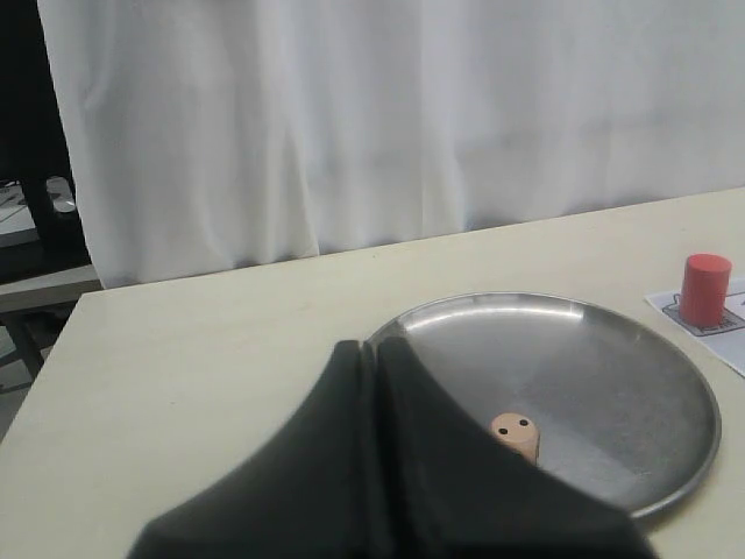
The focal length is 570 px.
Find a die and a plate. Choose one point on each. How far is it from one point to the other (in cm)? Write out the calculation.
Die: pixel (516, 434), depth ≈ 35.9 cm
Plate: pixel (604, 386), depth ≈ 42.7 cm
Offset in the image plane ≈ 8.4 cm
Depth offset = 42.7 - 35.9 = 6.8 cm
Distance = sqrt(offset in the image plane^2 + depth offset^2) = sqrt(8.4^2 + 6.8^2) = 10.8 cm
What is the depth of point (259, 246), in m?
0.686
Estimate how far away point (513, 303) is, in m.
0.530
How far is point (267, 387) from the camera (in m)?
0.472
